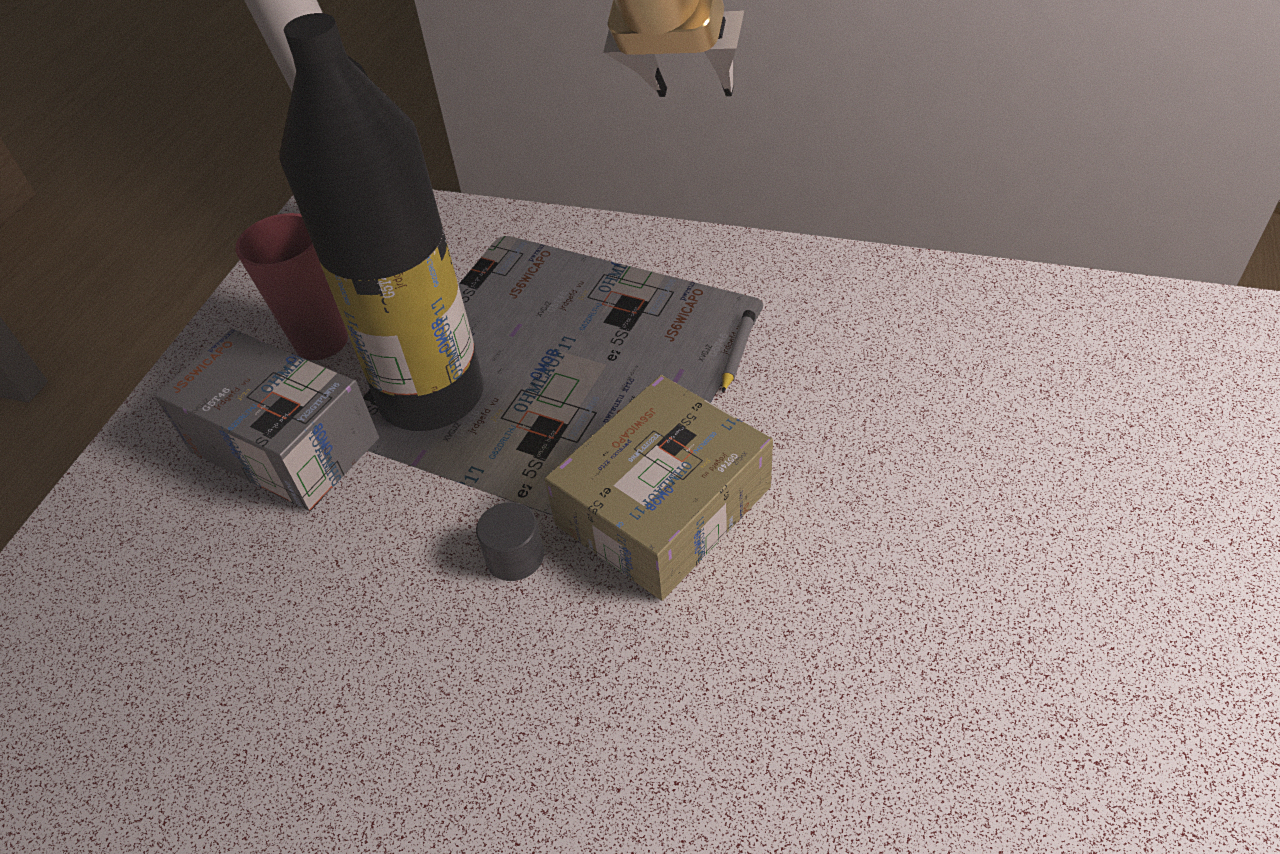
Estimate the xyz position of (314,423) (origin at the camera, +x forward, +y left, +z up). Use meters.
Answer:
(0.715, 0.231, 0.002)

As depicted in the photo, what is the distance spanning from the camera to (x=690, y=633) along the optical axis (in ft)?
2.161

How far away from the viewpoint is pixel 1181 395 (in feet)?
2.502

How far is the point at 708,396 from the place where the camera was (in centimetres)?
79.4

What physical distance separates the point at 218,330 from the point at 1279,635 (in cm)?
84.2

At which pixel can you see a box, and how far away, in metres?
(660, 484), 0.669 metres

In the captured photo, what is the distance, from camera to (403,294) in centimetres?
68.9

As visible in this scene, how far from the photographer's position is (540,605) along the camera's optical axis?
681 mm

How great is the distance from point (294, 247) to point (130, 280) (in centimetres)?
163.9

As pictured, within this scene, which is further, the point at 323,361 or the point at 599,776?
the point at 323,361

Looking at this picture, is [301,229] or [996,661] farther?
[301,229]

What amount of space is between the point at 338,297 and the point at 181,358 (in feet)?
0.820

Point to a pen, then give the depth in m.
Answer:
(737, 348), 0.812 m

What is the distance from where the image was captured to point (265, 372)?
751mm

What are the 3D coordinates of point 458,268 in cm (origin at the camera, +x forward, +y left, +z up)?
(92.1, 16.6, 14.5)

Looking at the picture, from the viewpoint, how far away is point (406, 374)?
29.25 inches

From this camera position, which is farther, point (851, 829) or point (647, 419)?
point (647, 419)

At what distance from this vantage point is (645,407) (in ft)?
2.348

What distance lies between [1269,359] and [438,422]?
64.7 cm
